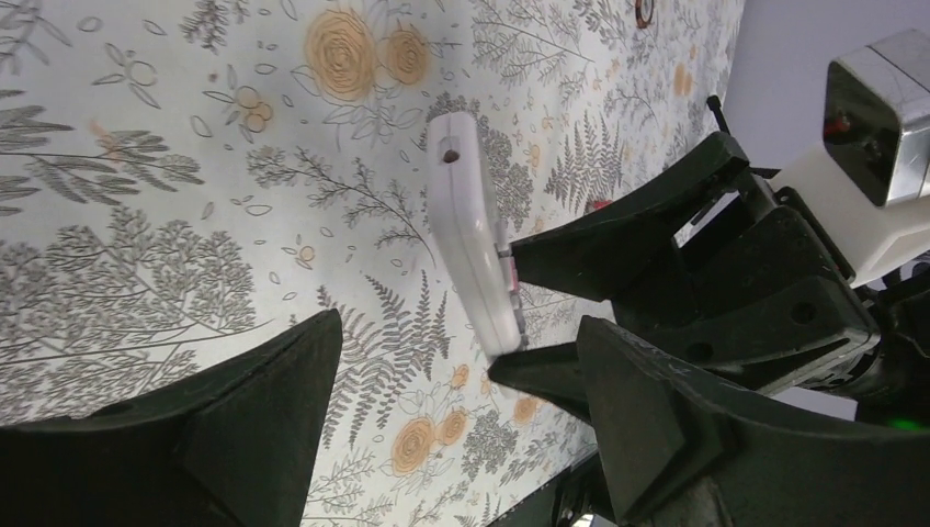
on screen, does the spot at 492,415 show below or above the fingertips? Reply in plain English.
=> In the frame, the spot at 492,415 is below the fingertips.
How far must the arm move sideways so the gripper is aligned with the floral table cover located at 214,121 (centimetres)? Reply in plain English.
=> For the fingers to line up with the floral table cover located at 214,121, the hand should shift 9.5 centimetres left.
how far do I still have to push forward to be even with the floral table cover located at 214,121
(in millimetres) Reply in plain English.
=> The axial distance from the jaws to the floral table cover located at 214,121 is 77 millimetres.
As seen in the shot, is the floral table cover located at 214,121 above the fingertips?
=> Yes.
